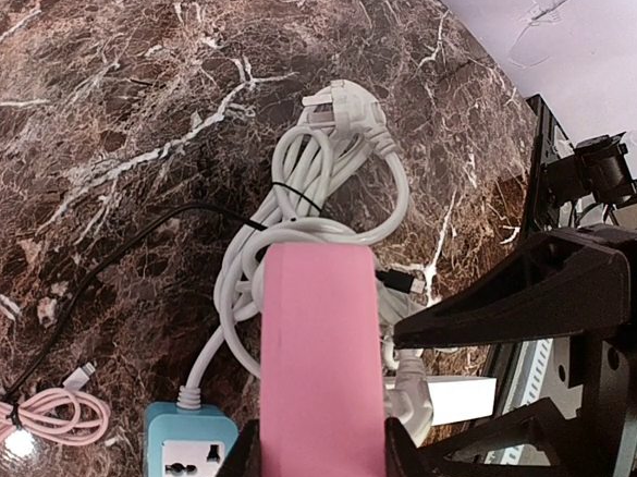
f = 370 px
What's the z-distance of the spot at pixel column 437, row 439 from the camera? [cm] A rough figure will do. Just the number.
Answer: 28
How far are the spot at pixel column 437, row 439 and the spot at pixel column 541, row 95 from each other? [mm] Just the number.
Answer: 624
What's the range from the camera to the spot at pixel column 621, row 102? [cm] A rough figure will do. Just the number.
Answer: 50
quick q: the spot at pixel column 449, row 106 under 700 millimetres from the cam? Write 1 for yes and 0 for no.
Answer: 1
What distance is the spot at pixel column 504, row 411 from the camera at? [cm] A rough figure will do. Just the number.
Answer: 33
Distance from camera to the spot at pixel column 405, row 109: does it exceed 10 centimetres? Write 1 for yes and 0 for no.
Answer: 1
